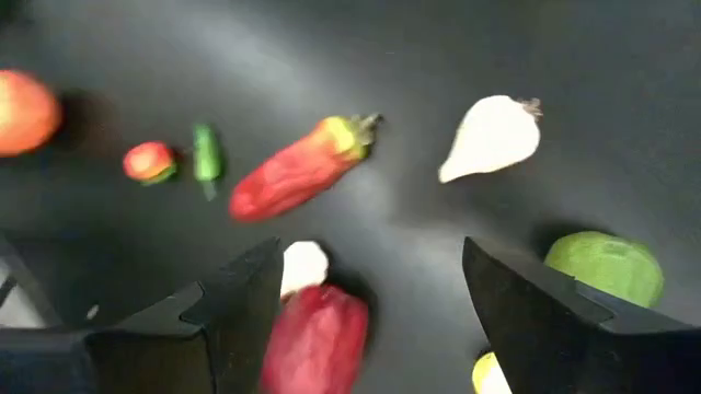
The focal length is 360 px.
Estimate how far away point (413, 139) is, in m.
0.257
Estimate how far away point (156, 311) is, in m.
0.064
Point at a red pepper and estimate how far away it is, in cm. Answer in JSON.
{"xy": [308, 165], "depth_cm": 24.6}
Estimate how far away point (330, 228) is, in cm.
28.1
